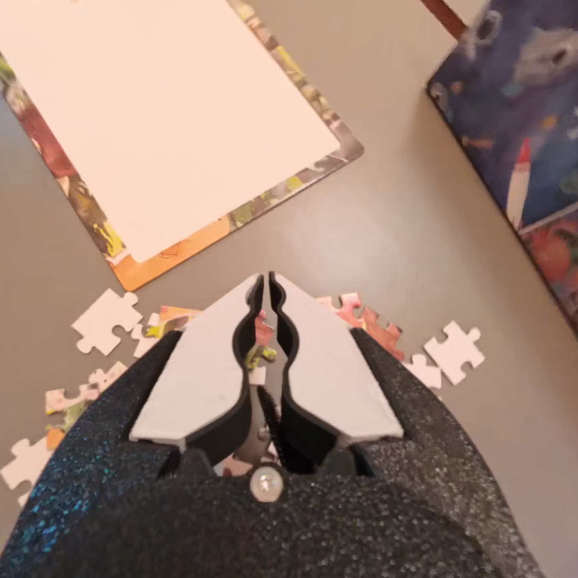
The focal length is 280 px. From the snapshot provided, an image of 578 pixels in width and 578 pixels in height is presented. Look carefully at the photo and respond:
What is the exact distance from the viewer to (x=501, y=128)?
0.229 metres

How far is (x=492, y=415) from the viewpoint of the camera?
20.2 cm

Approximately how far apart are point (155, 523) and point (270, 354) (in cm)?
14.7

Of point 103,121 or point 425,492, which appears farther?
point 103,121

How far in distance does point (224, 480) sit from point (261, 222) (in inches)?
7.37

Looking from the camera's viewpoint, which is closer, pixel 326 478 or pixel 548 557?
pixel 326 478

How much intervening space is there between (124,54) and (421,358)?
13.24 inches

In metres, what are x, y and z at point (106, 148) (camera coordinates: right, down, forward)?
(-0.140, -0.106, 0.213)

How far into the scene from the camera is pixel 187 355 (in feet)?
0.268

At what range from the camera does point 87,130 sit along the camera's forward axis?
215mm

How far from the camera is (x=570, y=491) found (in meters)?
0.196

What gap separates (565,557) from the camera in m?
0.185

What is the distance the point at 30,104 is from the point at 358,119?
26.0 cm

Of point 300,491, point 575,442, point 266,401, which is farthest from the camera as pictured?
point 575,442

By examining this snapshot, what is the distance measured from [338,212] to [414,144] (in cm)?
9.3

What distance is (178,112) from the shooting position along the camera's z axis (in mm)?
229

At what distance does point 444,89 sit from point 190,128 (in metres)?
0.211

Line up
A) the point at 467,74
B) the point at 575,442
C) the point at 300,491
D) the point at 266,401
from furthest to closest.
the point at 467,74 → the point at 575,442 → the point at 266,401 → the point at 300,491

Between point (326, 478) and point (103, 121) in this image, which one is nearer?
point (326, 478)

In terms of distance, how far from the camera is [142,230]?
0.200 meters

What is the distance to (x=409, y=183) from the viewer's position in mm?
241

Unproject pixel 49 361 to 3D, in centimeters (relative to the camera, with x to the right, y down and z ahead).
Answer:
(-15.5, 4.8, 17.0)

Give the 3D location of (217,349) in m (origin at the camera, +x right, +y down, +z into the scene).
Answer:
(-0.022, 0.019, 0.084)
